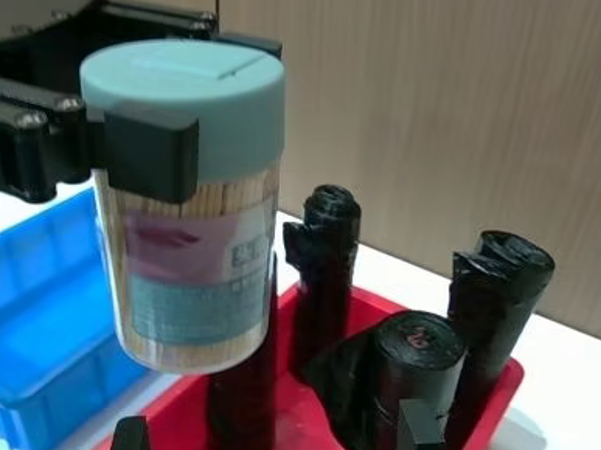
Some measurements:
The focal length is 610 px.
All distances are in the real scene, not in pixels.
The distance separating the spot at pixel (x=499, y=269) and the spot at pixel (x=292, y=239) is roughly 137 millimeters.
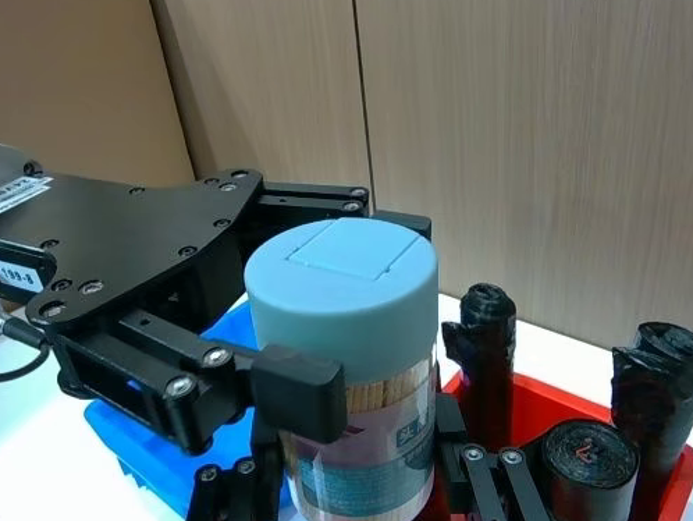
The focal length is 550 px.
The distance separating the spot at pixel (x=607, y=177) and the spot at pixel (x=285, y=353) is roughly 467 millimeters.
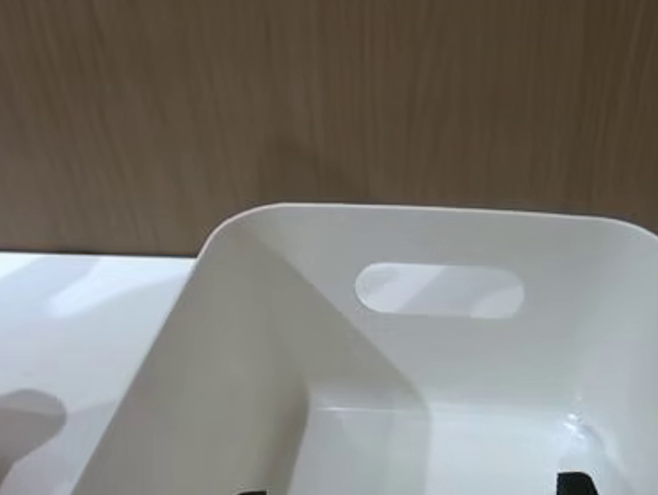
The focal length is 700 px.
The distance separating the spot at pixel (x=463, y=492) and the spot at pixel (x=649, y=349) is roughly 109 millimeters.
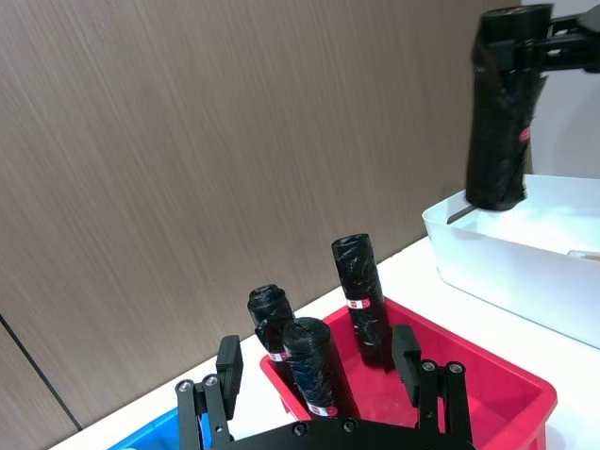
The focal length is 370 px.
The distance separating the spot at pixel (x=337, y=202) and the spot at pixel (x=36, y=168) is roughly 427 millimeters.
